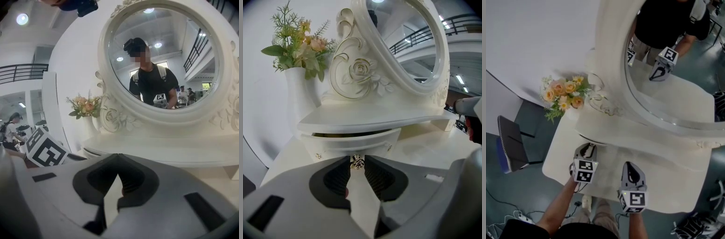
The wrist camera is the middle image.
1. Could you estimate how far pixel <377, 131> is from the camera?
I'd say 4.1 in.
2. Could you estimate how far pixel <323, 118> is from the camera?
I'd say 4.4 in.
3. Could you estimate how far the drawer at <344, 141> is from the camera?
I'd say 3.7 in.
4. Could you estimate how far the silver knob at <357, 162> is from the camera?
I'd say 4.0 in.
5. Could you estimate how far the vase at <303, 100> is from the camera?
I'd say 5.6 in.
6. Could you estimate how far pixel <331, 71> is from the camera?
I'd say 6.2 in.
